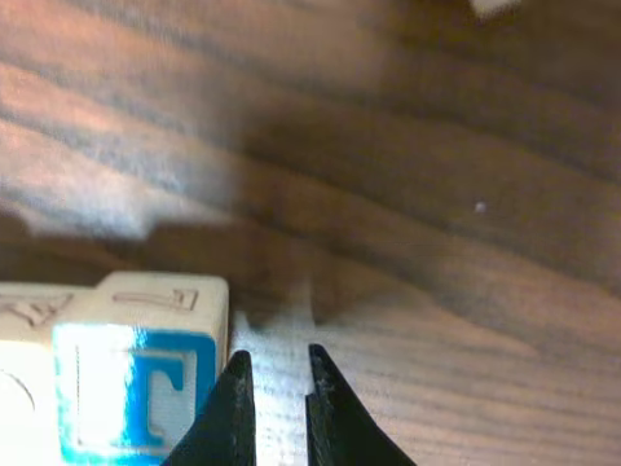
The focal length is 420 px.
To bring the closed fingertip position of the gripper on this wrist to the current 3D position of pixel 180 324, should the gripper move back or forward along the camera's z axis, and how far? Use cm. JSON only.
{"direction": "back", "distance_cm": 1.7}

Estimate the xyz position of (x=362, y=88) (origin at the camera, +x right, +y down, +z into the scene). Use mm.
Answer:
(12, -33, 99)

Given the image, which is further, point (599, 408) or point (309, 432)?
point (599, 408)

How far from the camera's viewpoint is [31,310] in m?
0.085

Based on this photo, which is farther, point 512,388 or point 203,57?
point 512,388

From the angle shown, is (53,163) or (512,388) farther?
(512,388)

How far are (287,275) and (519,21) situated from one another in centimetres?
8.0

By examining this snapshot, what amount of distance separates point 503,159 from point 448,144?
0.047ft

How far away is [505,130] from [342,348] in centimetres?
6.7

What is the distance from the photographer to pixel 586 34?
102mm

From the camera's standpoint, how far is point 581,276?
4.53 inches

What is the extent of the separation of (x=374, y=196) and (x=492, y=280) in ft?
0.126

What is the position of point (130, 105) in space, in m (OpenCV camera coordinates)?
(-0.042, -0.029, 0.093)

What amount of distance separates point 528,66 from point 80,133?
0.346ft

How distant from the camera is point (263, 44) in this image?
0.094 m

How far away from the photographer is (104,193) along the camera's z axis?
96 mm

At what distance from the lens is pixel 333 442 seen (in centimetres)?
5.9

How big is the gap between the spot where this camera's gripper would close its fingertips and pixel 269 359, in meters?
0.016

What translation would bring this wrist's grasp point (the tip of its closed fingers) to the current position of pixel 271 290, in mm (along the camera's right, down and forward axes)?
(0, -20, 12)

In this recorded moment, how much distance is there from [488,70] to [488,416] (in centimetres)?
9.1

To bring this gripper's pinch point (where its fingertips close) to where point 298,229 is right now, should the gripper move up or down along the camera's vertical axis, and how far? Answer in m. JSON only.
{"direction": "up", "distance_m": 0.035}

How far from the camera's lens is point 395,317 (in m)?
0.112

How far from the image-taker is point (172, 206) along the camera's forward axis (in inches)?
3.89

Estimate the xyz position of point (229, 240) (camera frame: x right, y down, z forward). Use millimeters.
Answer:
(-20, 2, 102)

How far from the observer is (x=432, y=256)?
4.30 inches
